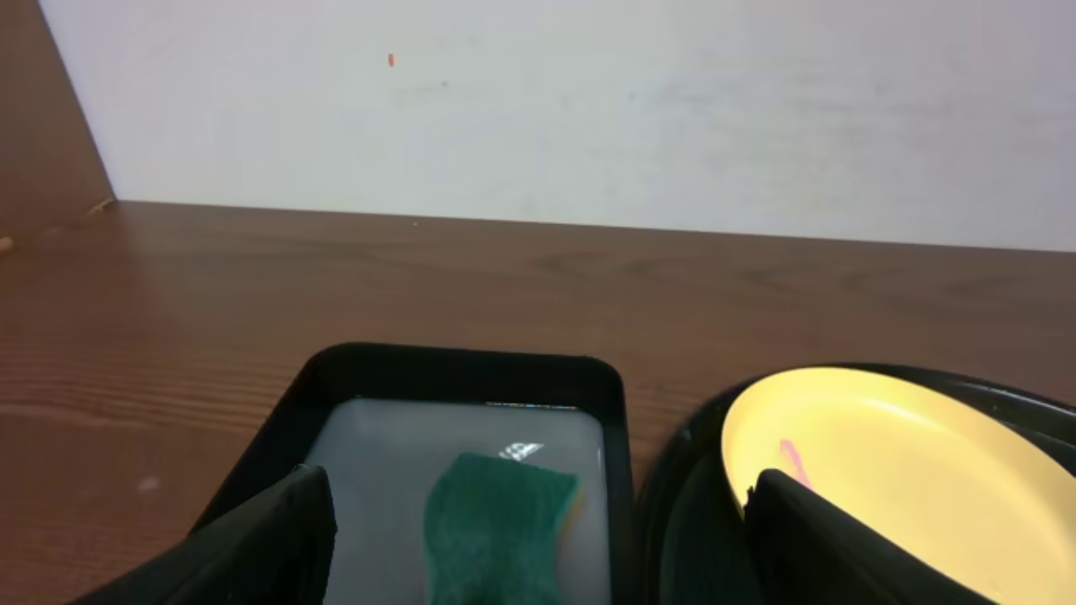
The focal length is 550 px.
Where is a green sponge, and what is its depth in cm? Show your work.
Location: (501, 501)
Edge pixels: (424, 524), (555, 546)
Apparent size = √((555 - 424)² + (546 - 524)²) = 133 px
True size ≈ 6.0 cm
Distance = focal length · true size / apparent size = 550 · 6.0 / 133 = 24.8 cm
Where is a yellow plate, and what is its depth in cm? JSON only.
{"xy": [910, 459], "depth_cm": 31.4}
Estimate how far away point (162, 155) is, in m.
0.59
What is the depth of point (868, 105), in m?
0.51
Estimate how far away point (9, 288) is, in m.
0.46
